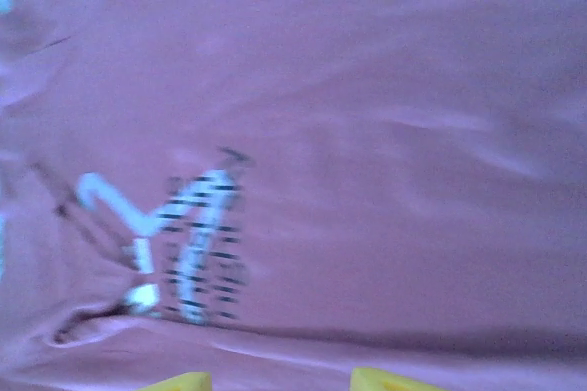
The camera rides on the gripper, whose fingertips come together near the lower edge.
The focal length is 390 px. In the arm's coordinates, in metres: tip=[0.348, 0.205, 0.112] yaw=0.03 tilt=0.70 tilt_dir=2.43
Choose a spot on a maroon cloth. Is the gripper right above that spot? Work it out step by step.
Maroon cloth: pixel (352, 184)
Spot straight below the gripper: (393, 319)
Offset right in the picture: about -0.017 m
Offset up in the picture: about 0.062 m
Picture right, in the arm's axes = (cos(yaw), sin(yaw)) = (cos(0.03), sin(0.03)) = (1.000, 0.030)
Picture up, in the arm's axes = (-sin(yaw), cos(yaw)) = (-0.030, 1.000)
Move = offset right * picture right + offset up * picture up = -0.017 * (1.000, 0.030) + 0.062 * (-0.030, 1.000) = (-0.019, 0.061) m
Goal = tip + move = (0.348, 0.205) + (-0.019, 0.061) = (0.329, 0.266) m
Length of the move = sqrt((-0.019)^2 + 0.061^2) = 0.064 m
Lined up (within 0.02 m)? 0.064 >= 0.02, so no
